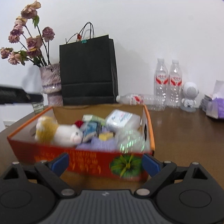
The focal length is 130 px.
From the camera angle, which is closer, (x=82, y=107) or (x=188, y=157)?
(x=188, y=157)

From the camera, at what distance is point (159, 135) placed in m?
0.355

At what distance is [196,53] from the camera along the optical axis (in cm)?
48.4

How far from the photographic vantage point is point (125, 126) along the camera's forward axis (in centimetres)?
33.0

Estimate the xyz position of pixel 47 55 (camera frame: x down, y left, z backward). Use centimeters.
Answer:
(-28.5, 30.8, -52.6)

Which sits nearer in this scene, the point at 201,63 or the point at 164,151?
the point at 164,151

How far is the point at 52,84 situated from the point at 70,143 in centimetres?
43.4

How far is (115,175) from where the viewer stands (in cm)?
21.1

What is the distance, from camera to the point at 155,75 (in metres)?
0.545

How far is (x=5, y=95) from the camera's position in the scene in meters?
0.114

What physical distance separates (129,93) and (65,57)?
36.6cm

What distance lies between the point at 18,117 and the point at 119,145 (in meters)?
1.093

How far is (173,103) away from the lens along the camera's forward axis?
569 mm

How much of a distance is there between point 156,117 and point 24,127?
0.460m

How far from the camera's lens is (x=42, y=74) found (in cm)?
57.8

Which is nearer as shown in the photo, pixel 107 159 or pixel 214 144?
pixel 107 159

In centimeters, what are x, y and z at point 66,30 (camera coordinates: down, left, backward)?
(-47.7, 25.0, -58.9)

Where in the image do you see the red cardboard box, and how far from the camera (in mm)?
(80,160), 208 mm
